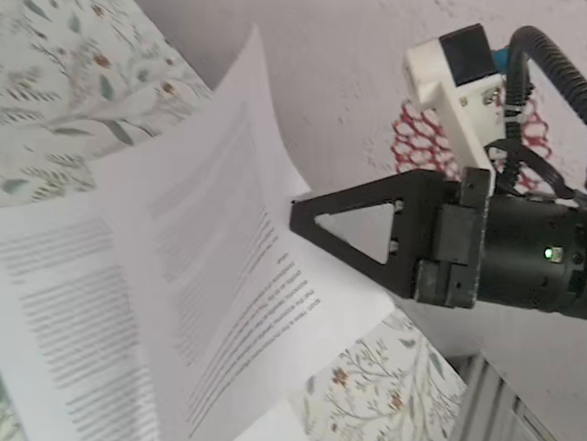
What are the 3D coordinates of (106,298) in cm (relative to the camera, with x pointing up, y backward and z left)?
(-6.1, -45.6, 15.7)

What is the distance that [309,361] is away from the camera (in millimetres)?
312

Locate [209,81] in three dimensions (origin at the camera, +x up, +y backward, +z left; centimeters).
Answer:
(17.5, -74.2, 11.5)

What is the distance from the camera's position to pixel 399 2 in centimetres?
58.0

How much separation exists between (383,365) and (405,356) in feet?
0.134

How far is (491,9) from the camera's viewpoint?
1.774 ft

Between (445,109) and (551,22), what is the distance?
0.288m

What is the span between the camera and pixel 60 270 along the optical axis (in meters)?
0.446

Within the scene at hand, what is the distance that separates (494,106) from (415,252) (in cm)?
9.0

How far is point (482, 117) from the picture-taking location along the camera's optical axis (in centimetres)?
30.7

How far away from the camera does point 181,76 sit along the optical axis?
649mm

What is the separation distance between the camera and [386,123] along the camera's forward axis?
64.7 centimetres

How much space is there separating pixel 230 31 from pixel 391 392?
1.474ft

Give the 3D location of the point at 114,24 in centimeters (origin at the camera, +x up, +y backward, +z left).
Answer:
(21.0, -62.9, 20.7)

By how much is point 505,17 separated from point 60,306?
0.474 m

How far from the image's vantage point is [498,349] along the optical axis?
0.715 meters

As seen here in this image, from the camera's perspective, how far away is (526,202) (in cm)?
29.5
